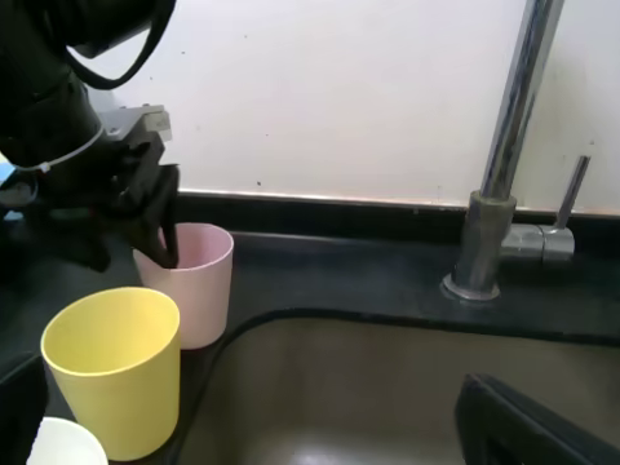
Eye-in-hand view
Q: For the faucet at pixel (512,155) to end up at the pink cup at pixel (199,282), does it shift right or left?
A: Left.
Q: To drag the pink cup at pixel (199,282) across to the faucet at pixel (512,155), does it go up or down in the image?
A: Up.
